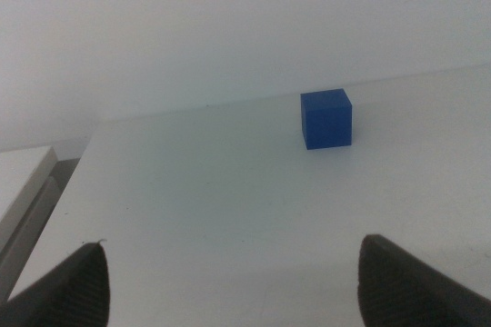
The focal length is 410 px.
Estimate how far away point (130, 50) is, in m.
0.582
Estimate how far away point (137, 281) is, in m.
0.349
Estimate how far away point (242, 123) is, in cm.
56.3
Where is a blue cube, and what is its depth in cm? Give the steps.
Location: (325, 104)
Edges: (324, 91), (330, 146)
Apparent span = sqrt((330 - 324)**2 + (146 - 91)**2) = 55 px
Real span ~ 6.3 cm
Distance from the camera = focal length * real span / apparent span = 410 * 6.3 / 55 = 47.0 cm
